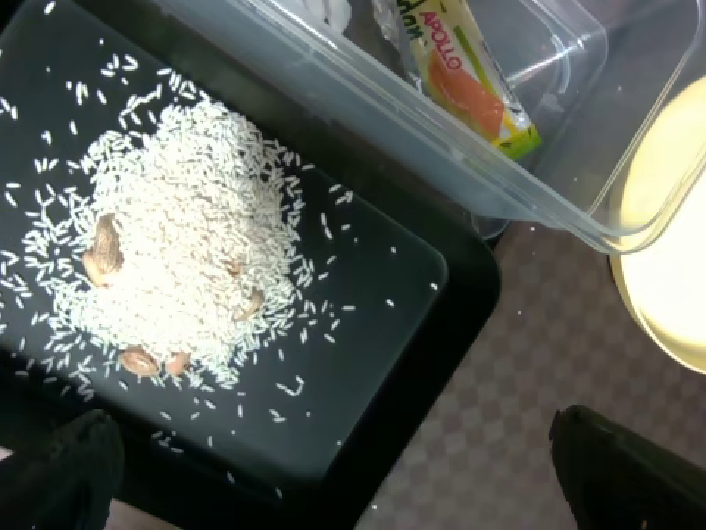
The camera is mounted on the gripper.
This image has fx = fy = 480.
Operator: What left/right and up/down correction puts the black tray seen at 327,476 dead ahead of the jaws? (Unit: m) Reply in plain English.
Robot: The end effector points straight at the black tray seen at 327,476 after shifting 0.003 m left and 0.151 m down.
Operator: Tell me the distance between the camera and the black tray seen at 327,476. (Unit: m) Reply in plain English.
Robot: Looking through the camera, the black tray seen at 327,476 is about 0.267 m away.
